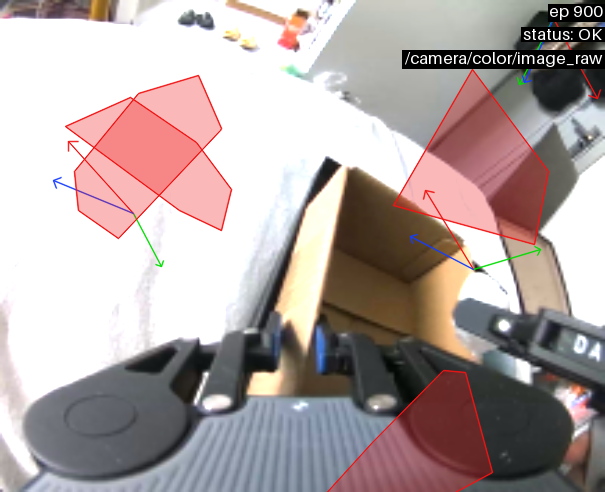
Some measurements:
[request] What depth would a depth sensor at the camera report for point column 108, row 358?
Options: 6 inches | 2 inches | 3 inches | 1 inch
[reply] 6 inches
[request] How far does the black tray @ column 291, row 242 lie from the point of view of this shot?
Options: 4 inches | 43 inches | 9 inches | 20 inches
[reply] 9 inches
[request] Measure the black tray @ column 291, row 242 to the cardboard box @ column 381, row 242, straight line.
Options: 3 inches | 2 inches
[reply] 3 inches
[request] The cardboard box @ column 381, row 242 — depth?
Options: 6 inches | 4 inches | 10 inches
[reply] 10 inches
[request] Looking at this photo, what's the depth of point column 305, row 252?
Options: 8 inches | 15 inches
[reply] 8 inches
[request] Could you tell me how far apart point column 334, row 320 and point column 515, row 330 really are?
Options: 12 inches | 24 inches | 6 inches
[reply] 6 inches
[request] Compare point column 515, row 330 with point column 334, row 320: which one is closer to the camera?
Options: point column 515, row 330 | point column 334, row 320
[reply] point column 515, row 330
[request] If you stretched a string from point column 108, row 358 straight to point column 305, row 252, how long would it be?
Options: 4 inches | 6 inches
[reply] 6 inches
